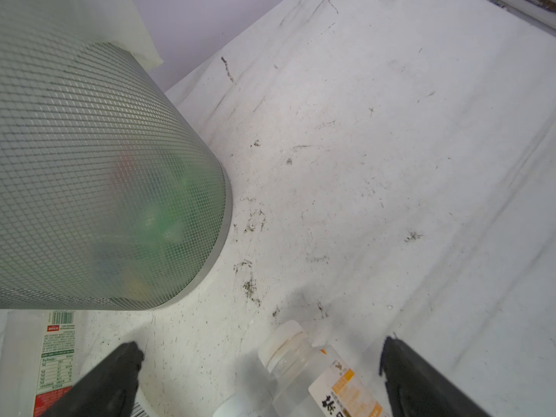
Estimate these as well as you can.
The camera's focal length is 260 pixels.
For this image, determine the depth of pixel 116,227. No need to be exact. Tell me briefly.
Approximately 18cm.
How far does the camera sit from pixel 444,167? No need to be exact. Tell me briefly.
The camera is 24cm from pixel 444,167.
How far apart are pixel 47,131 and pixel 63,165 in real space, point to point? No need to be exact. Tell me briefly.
About 2cm.
